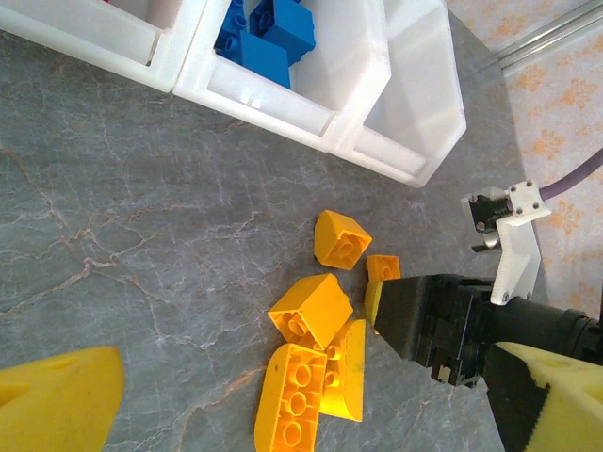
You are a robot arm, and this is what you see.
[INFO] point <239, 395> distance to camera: 21.7 centimeters.
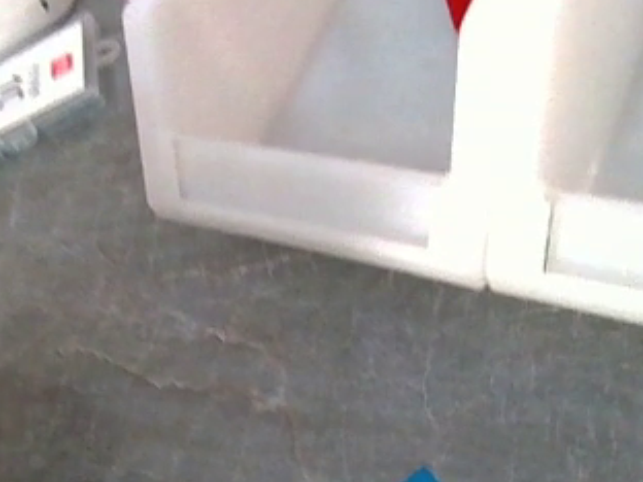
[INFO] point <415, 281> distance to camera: 25.8 centimeters.
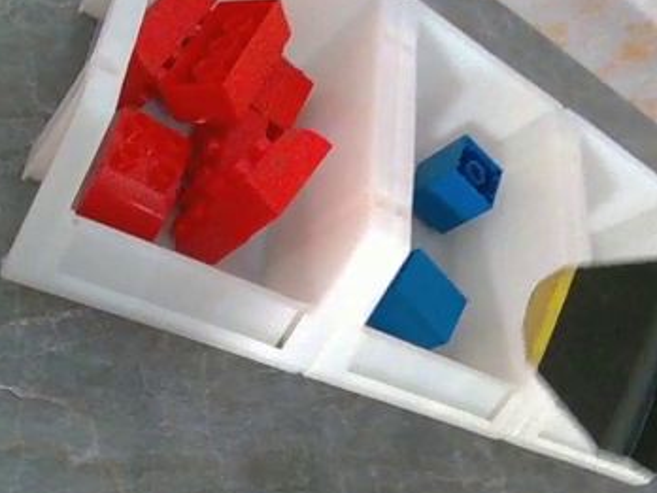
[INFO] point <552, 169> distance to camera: 38.9 centimeters.
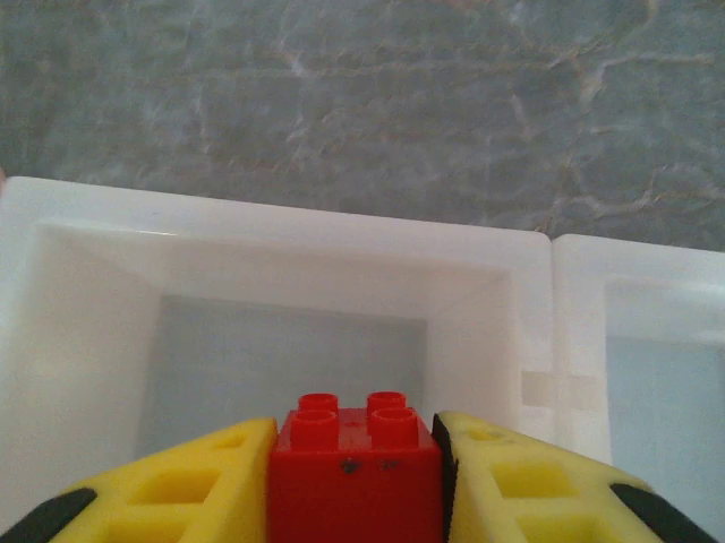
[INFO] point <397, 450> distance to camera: 8.0 centimeters.
